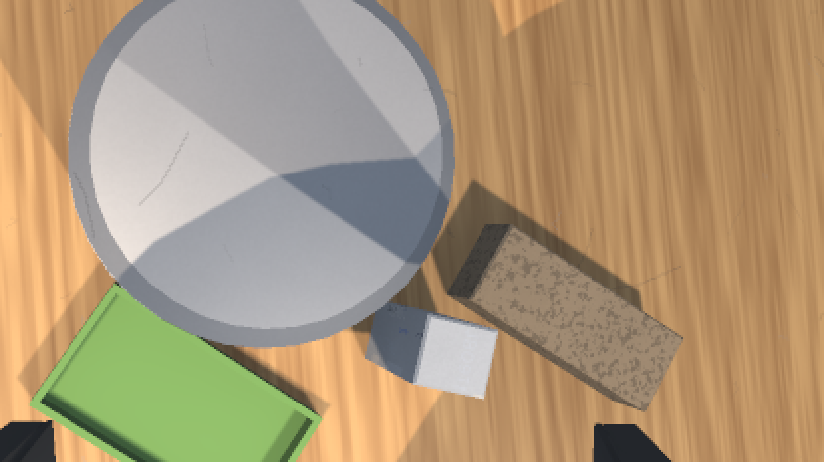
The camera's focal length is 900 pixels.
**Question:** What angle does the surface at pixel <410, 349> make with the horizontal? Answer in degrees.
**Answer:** Around 89 deg

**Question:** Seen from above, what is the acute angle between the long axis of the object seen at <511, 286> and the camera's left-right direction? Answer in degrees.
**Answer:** Around 32 deg

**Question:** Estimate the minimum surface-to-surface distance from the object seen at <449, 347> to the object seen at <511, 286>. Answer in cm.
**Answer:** Around 0.6 cm

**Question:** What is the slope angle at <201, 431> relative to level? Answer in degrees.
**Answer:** Around 0 deg

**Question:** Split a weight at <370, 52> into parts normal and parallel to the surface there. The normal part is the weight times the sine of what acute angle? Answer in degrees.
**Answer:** Around 90 deg

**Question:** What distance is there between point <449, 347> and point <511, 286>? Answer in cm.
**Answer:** Around 4.3 cm

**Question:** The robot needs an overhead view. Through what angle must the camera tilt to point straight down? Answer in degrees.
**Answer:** Around 18 deg

